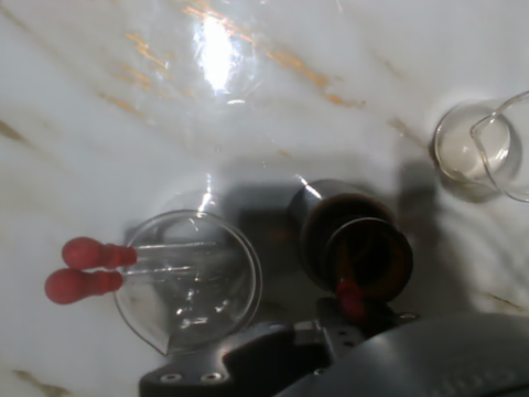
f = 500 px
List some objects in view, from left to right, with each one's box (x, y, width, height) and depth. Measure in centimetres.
- red rubber dropper: [45, 269, 78, 35], 19.8 cm
- red rubber dropper: [62, 237, 75, 33], 20.0 cm
- glass beaker: [115, 210, 146, 145], 32.9 cm

